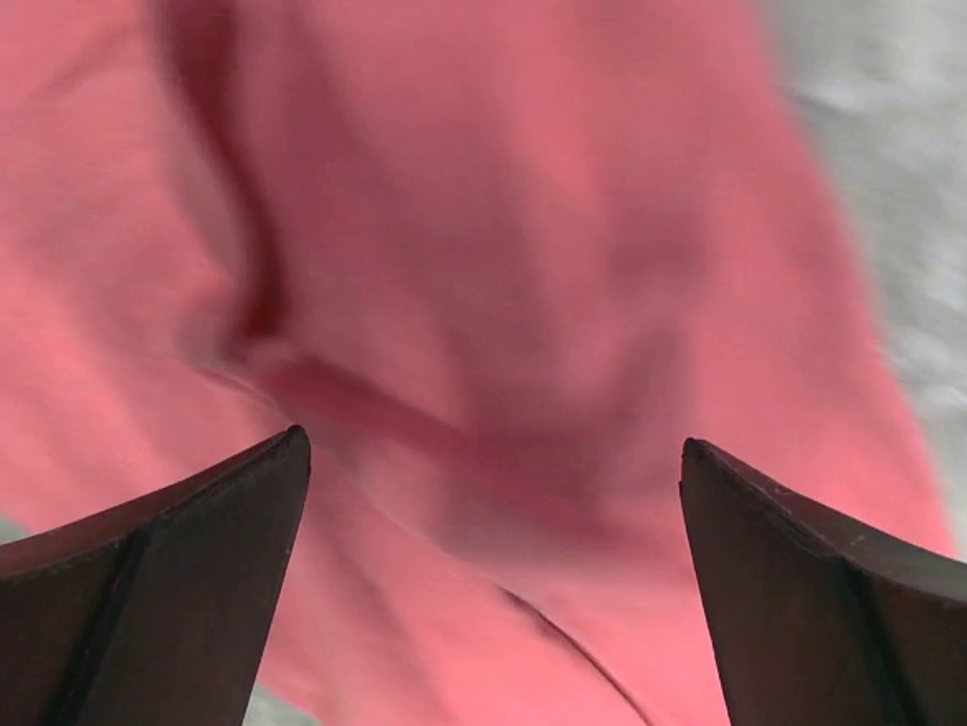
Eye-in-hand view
the red cloth @ (508, 235) along-axis offset from the fingertips (centimetres):
4
